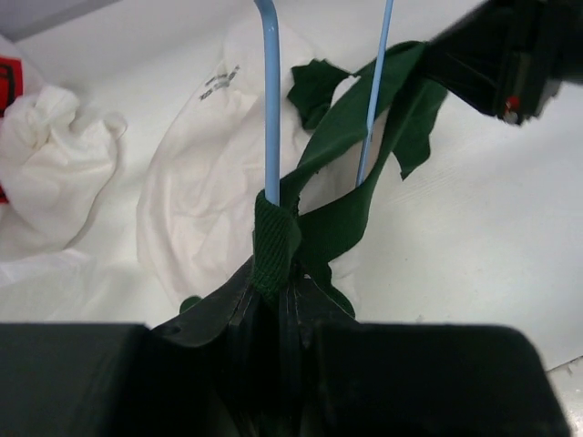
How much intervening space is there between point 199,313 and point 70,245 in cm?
47.1

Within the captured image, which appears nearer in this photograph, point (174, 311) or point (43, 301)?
point (43, 301)

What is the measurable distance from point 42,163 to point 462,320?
576mm

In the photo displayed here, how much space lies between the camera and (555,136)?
0.473m

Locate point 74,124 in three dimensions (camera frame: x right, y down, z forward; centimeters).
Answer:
(-29.5, -13.8, 48.6)

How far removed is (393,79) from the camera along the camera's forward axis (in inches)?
9.22

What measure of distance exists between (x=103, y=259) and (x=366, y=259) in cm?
34.6

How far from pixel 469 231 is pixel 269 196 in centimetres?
42.4

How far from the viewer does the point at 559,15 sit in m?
0.172

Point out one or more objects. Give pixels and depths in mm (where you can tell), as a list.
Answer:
- hanger (270, 100)
- t-shirt (273, 241): 108 mm

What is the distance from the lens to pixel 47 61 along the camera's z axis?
0.504 meters

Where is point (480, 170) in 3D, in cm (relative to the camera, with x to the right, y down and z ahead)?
(25.6, -7.1, 47.1)

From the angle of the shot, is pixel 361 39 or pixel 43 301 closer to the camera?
pixel 43 301

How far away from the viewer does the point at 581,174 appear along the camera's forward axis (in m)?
0.465

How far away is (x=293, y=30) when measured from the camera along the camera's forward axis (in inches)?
19.21

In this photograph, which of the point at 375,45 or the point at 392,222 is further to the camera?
the point at 375,45

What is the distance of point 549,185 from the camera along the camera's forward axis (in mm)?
465

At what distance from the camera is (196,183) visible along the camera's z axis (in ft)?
1.566
